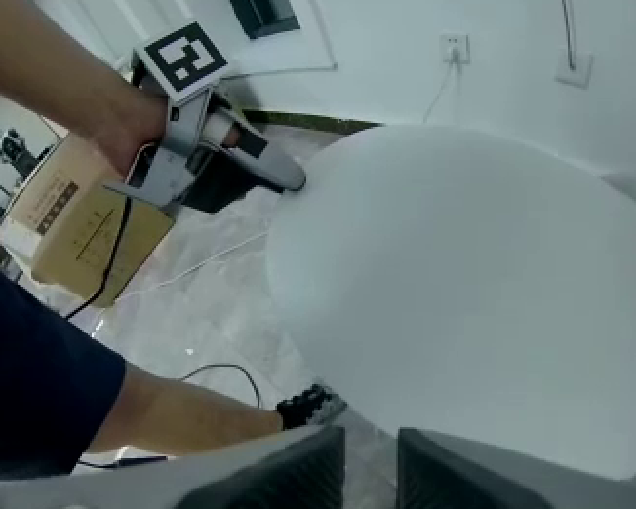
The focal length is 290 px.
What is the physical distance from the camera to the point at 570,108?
0.598m

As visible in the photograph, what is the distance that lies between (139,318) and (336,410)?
1.067 meters

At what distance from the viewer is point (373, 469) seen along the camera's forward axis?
22.57 inches

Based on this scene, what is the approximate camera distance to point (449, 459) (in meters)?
0.070

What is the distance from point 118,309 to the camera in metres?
1.410

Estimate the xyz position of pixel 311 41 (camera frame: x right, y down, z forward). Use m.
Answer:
(-0.055, -0.873, 1.100)

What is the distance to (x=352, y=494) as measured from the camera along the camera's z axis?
0.558 m

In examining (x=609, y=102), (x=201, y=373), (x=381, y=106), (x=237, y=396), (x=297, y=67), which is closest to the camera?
(x=609, y=102)

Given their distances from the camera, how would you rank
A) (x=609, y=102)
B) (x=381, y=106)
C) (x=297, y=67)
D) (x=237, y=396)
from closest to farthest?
1. (x=609, y=102)
2. (x=237, y=396)
3. (x=381, y=106)
4. (x=297, y=67)

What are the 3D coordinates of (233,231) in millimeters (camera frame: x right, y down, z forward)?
(-377, -105, 1319)

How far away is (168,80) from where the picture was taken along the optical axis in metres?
0.214

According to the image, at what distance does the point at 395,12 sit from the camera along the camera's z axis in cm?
77.8

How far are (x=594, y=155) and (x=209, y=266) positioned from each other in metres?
1.450

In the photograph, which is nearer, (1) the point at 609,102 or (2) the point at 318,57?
(1) the point at 609,102

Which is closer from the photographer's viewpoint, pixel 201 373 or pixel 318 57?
pixel 201 373

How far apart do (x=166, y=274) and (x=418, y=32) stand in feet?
4.605

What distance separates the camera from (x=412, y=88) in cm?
96.5

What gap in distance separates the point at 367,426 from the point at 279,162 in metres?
0.635

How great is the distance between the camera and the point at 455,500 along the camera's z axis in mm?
61

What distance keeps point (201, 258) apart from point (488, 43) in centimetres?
132.2

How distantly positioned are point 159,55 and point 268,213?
1.079 meters

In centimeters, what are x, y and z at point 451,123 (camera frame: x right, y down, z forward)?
(46.4, -48.4, 95.6)
